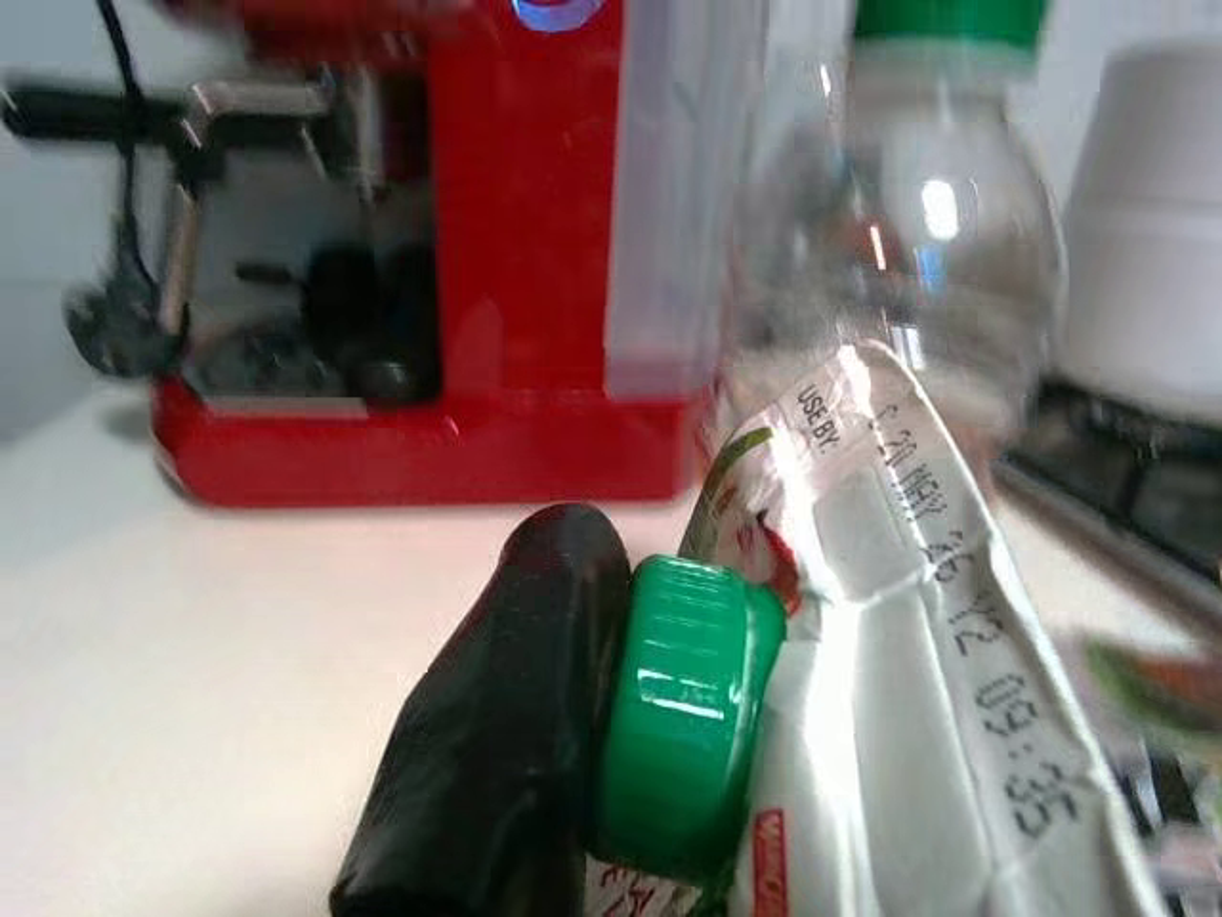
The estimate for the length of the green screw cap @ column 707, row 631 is three centimetres.
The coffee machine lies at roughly thirty centimetres from the camera.
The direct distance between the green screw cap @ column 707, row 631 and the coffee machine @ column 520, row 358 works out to twenty-four centimetres.
